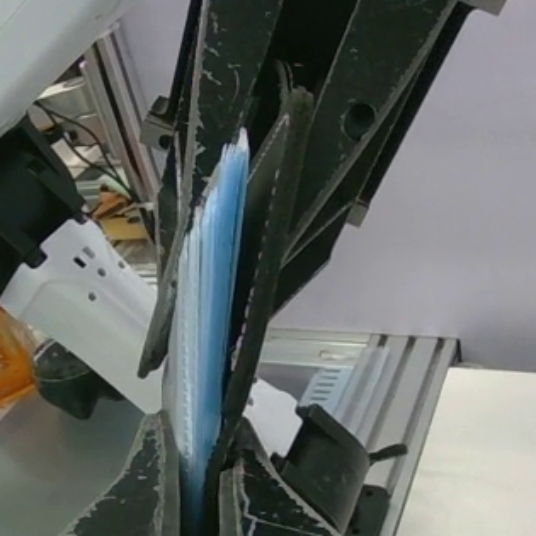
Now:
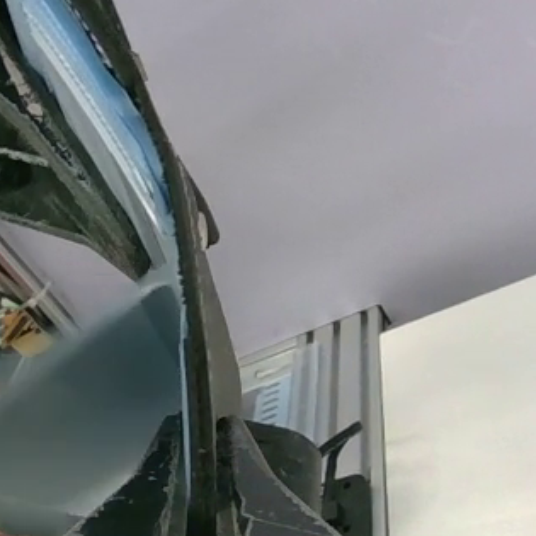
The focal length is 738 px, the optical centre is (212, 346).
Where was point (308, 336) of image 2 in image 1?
[382, 339]
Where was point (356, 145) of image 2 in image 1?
[510, 192]
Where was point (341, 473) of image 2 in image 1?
[367, 481]
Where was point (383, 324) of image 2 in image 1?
[455, 359]
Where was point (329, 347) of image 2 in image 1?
[397, 358]
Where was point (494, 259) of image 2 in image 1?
out of view
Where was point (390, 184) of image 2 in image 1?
[523, 239]
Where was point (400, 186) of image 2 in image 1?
[532, 245]
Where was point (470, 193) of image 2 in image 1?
out of view
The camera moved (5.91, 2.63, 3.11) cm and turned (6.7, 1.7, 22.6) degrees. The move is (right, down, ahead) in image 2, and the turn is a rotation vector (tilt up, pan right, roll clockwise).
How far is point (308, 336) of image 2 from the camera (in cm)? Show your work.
Same point in image 1: (382, 339)
Lens distortion: small
Corrected for the turn = (382, 339) rotated by (-6.7, -1.7, -22.6) degrees = (361, 363)
Shift in x = 361 - 308 = 53 px
Pixels from centre = 361 - 212 = 149 px
Depth = (focal length * move right - pixels from centre * move ahead) / shift = (738 * 5.91 - 149 * 3.11) / 53 = (4361.58 - 463.39) / 53 = 3898.19 / 53 = 73.6 cm
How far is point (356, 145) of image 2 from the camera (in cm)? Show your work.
Same point in image 1: (510, 192)
Lens distortion: small
Corrected for the turn = (510, 192) rotated by (-6.7, -1.7, -22.6) degrees = (416, 185)
Shift in x = 416 - 356 = 60 px
Pixels from centre = 416 - 212 = 204 px
Depth = (focal length * move right - pixels from centre * move ahead) / shift = (738 * 5.91 - 204 * 3.11) / 60 = (4361.58 - 634.44) / 60 = 3727.14 / 60 = 62.1 cm
